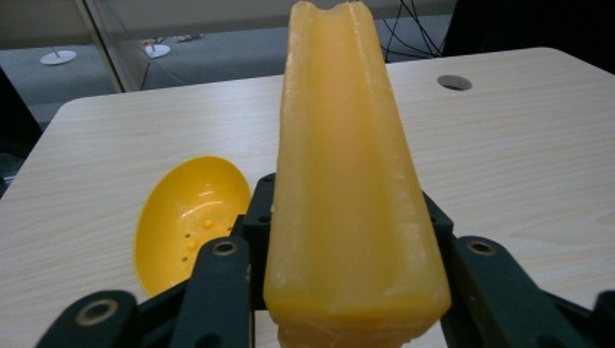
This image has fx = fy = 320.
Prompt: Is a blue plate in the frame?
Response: No

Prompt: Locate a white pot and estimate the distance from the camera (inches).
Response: The camera can't see the white pot from here.

Prompt: I'd like the distance from the camera to pixel (186, 116). Answer in inches. Tell me briefly.
Response: Around 15 in.

Prompt: What's the straight distance from the yellow oval dish at (192, 213) over to pixel (441, 192) (inches)? Tell me briefly.
Response: 9 in

